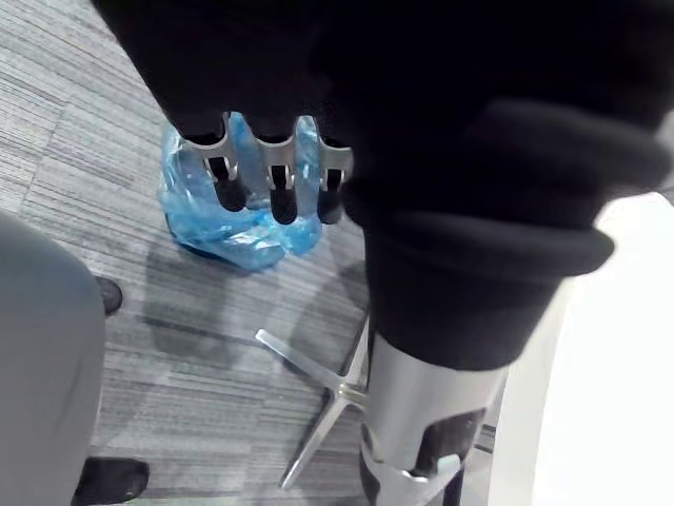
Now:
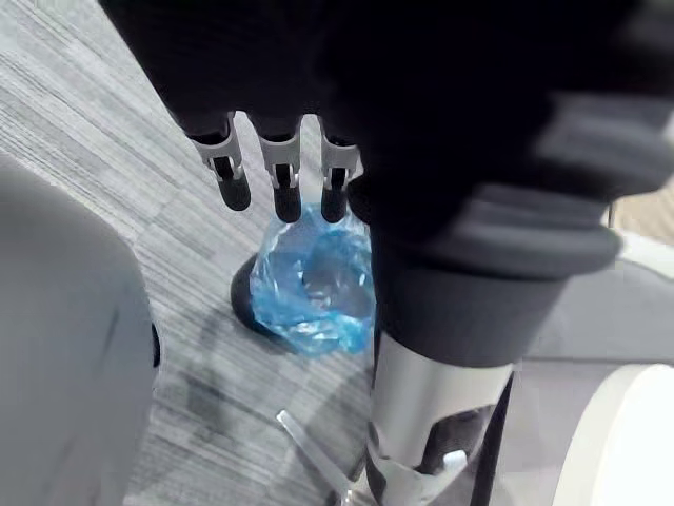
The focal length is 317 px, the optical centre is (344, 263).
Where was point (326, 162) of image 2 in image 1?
moved
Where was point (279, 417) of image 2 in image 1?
[258, 337]
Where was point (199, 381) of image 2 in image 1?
[161, 320]
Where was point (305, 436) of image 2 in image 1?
[290, 348]
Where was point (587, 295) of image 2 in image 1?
hidden
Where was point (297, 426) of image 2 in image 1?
[279, 341]
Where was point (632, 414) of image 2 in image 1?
hidden
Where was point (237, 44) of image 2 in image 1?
on the gripper
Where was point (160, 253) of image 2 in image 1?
[66, 191]
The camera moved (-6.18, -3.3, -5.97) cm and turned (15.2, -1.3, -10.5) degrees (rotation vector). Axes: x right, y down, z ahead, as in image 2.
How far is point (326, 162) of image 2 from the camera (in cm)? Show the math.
Match in image 1: it moved, so can't triangulate
Depth ≈ 13.1 cm
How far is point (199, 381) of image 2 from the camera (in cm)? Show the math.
Match in image 1: (161, 320)
Lens distortion: small
Corrected for the turn = (161, 320) rotated by (-15.2, 1.3, 10.5) degrees = (142, 374)
Parallax in x = 142 − 199 = -57 px
Pixels from centre = 142 − 344 = -202 px
Depth = (focal length × move right − pixels from centre × move ahead) / parallax = (317 × (-6.18) − (-202) × (-5.97)) / (-57) = (-1959.06 − 1205.94) / (-57) = -3165 / (-57) = 55.5 cm
